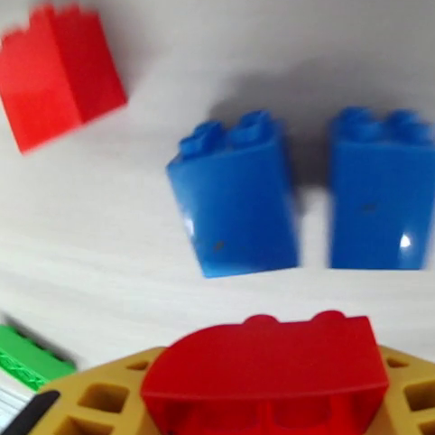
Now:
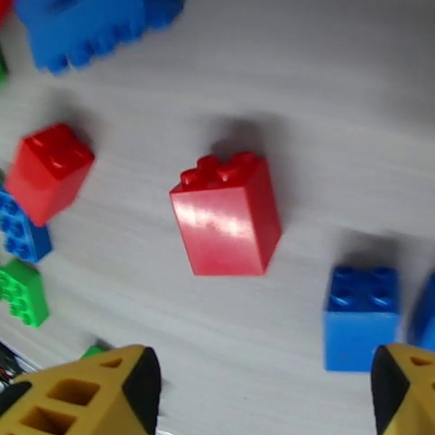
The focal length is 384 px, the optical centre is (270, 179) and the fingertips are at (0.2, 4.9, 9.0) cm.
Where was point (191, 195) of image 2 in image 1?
[4, 51]
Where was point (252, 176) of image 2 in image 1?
[65, 21]
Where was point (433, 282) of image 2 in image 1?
[333, 118]
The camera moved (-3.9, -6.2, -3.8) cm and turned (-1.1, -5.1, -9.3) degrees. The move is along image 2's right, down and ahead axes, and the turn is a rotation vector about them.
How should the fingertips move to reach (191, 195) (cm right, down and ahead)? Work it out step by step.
In image 1: (4, 51)
Lens distortion: too large to triangulate
Depth by eye ~ 13.5 cm
Right of the camera = (x - centre x) * depth / focal length = (191 - 270) * 13.5 / 384 = -2.8 cm
Down from the camera = (y - centre y) * depth / focal length = (195 - 179) * 13.5 / 384 = 0.6 cm
Offset = (right, down, depth) - fingertips = (-2.8, 0.6, 13.5) - (0.2, 4.9, 9.0) = (-3.0, -4.3, 4.5) cm
Would the fingertips close on that exact spot? no
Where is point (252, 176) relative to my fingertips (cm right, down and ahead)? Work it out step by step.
In image 1: (65, 21)
Lens distortion: too large to triangulate
Depth by eye ~ 13.7 cm
Right of the camera = (x - centre x) * depth / focal length = (252 - 270) * 13.7 / 384 = -0.6 cm
Down from the camera = (y - centre y) * depth / focal length = (176 - 179) * 13.7 / 384 = -0.1 cm
Offset = (right, down, depth) - fingertips = (-0.6, -0.1, 13.7) - (0.2, 4.9, 9.0) = (-0.8, -5.0, 4.7) cm
Would the fingertips close on that exact spot? no
